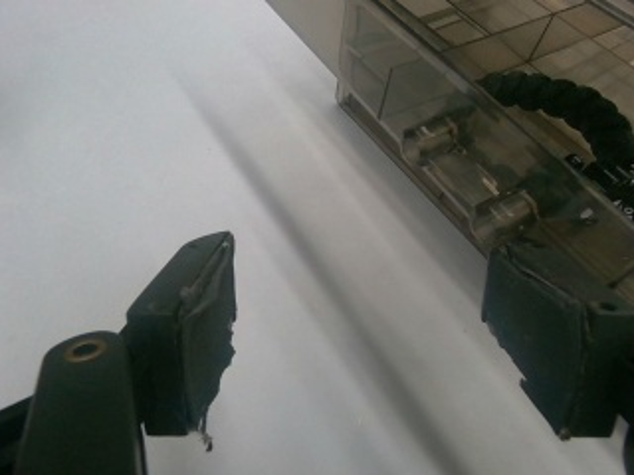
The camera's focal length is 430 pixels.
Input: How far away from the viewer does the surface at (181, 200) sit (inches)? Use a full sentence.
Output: The range from the camera to the surface at (181, 200) is 7.7 inches.
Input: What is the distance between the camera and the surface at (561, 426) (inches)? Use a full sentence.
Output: The distance from the camera to the surface at (561, 426) is 2.9 inches.
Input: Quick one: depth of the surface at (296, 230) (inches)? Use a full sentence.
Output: The distance from the camera to the surface at (296, 230) is 7.6 inches.
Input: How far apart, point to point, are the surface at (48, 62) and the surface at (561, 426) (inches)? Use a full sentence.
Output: The straight-line distance between the surface at (48, 62) and the surface at (561, 426) is 11.3 inches.
